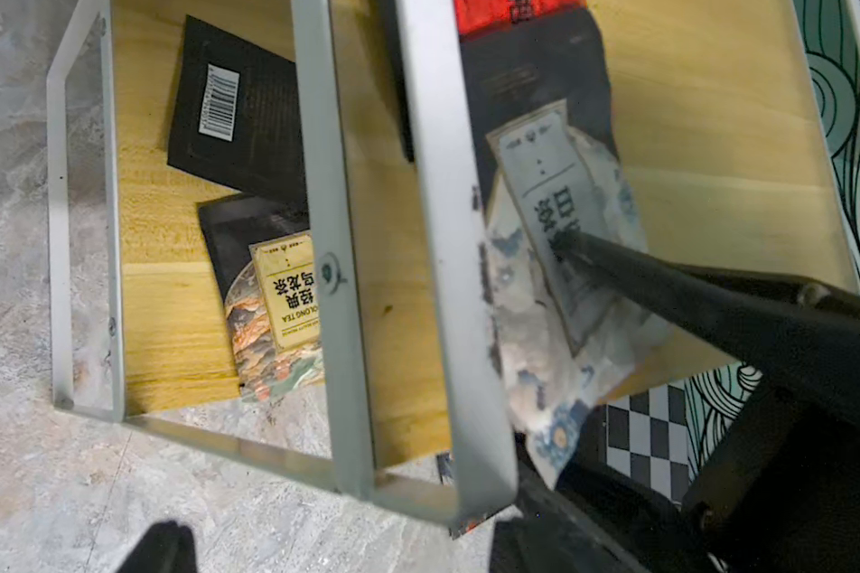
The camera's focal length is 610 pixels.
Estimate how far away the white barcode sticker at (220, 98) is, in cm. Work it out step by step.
Real size ≈ 3.3 cm
Endpoints: (215, 137), (224, 69)
Size in the image = sqrt((224 - 215)^2 + (137 - 69)^2) = 69 px
Depth = focal length * real size / size in the image = 610 * 3.3 / 69 = 29.2 cm
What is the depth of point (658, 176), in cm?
19.2
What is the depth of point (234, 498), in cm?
43.1
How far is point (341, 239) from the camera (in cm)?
11.7
